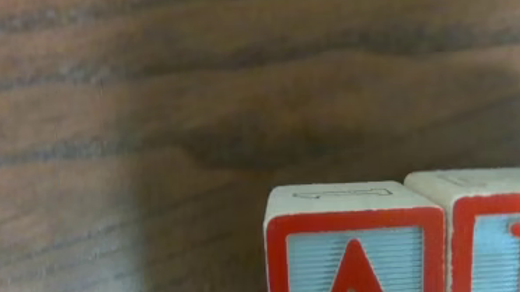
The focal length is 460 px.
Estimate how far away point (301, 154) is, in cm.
10.0
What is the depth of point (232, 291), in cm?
10.5
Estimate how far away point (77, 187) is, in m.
0.097
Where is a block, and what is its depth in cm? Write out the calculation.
Pixel: (352, 234)
Endpoints: (269, 284), (443, 273)
Span in the image = sqrt((443 - 269)^2 + (284 - 273)^2) = 174 px
Real span ≈ 2.8 cm
Depth = focal length * real span / span in the image = 460 * 2.8 / 174 = 7.4 cm
